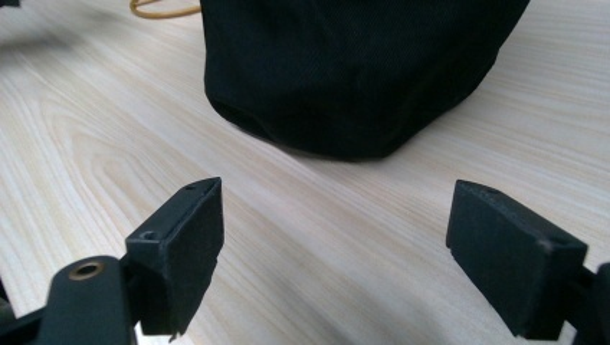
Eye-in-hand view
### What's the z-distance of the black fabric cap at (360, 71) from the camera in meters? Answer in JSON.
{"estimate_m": 0.130}

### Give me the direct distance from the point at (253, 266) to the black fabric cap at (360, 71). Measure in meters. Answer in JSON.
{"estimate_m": 0.097}

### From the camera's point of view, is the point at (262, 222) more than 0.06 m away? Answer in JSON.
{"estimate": true}

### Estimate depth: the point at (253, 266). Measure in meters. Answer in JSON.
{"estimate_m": 0.141}

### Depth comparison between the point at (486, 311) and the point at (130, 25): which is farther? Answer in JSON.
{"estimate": "point at (130, 25)"}

